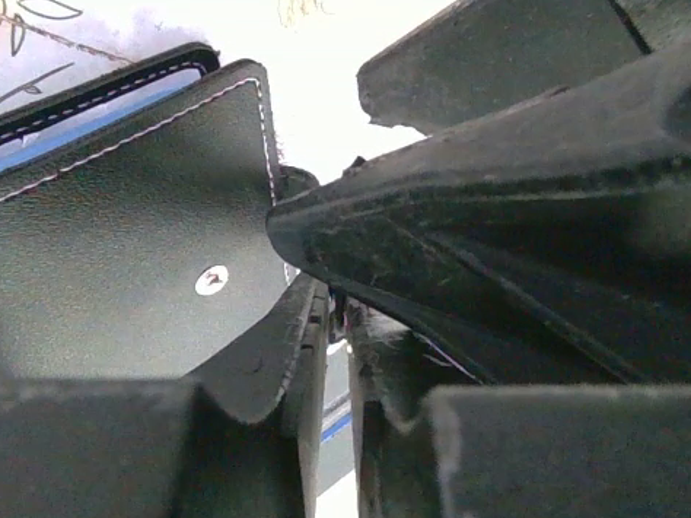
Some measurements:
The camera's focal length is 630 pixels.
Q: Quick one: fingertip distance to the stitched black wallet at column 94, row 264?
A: ~2.1 in
